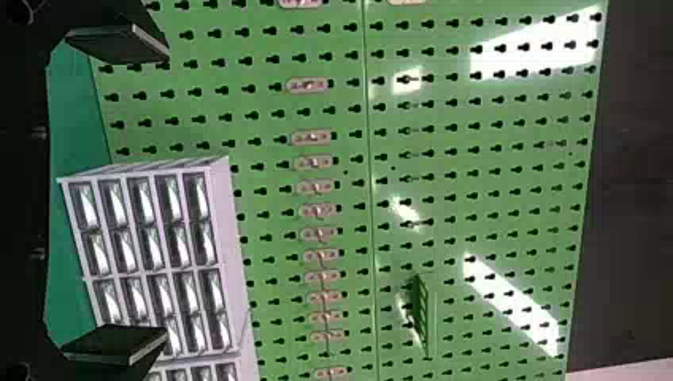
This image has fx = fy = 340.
### What's the depth to pixel (332, 186)?
Options: 108.1 cm | 70.0 cm
70.0 cm

### Between pixel (640, 89) and pixel (135, 196), which is nearer the lens?
Options: pixel (135, 196) | pixel (640, 89)
pixel (135, 196)

### Checking: how far is pixel (396, 75) from my camera right now?
Options: 15.2 cm | 24.8 cm | 66.3 cm | 40.6 cm
66.3 cm

